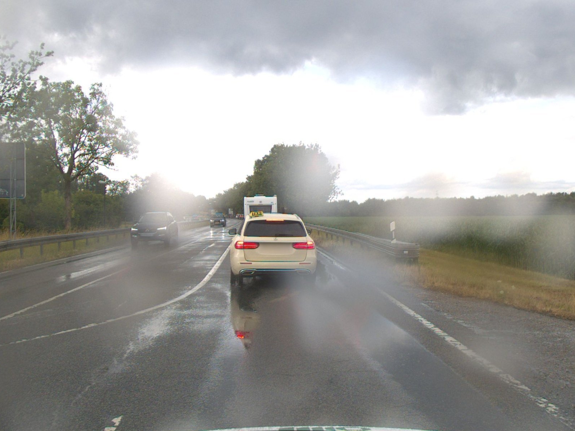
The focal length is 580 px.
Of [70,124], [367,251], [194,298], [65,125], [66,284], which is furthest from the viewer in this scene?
[70,124]

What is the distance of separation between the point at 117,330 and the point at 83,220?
67.7 meters

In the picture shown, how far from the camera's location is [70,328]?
788cm

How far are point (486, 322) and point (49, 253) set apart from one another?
21.5 metres

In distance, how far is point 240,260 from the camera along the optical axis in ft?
37.5

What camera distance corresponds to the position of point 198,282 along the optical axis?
12.8 meters

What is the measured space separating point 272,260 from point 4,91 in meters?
22.1

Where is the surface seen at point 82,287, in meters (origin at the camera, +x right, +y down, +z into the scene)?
(-4.36, 1.46, 12.39)

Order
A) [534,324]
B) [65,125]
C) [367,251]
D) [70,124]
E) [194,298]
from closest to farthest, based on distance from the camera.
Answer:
[534,324], [194,298], [367,251], [65,125], [70,124]

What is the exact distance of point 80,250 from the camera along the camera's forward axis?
25518 millimetres

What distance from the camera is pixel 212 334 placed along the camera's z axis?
7399 millimetres

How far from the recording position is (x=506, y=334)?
7459 millimetres

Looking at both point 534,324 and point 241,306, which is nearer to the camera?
point 534,324

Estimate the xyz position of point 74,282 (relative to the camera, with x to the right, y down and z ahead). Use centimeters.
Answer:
(-491, 147, 1347)

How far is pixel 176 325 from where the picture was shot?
807 cm

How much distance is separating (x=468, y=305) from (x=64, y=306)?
22.4ft

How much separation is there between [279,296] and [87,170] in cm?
3508

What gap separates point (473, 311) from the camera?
9.07 m

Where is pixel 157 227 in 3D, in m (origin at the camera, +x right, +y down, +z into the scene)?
(-6.70, 0.57, 29.92)

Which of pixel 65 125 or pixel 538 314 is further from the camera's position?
pixel 65 125

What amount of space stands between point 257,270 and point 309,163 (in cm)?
6609

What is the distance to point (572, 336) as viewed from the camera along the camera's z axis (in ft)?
24.6
